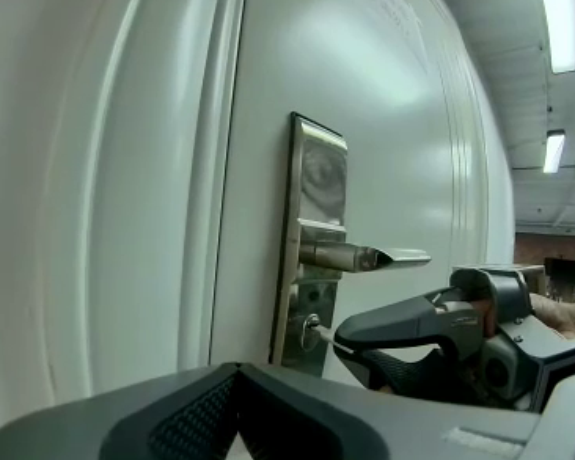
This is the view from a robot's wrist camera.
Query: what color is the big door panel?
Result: It's a pale grey-white.
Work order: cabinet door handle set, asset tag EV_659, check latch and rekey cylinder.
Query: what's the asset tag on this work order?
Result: EV_659
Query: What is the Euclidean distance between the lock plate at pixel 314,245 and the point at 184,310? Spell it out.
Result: Twelve centimetres
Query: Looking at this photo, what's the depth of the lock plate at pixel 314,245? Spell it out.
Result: Twenty-one centimetres
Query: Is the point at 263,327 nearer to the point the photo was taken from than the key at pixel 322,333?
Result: Yes
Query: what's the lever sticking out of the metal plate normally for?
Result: It's a handle you turn to unlatch and open the door.
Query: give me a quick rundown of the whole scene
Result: A wrist or gripper camera is looking up at a pale door with a shiny metal handle plate. Another dark gripper on the right is holding something at the keyhole below the lever. Behind it is an indoor space with ceiling lights and a bit of brick wall.
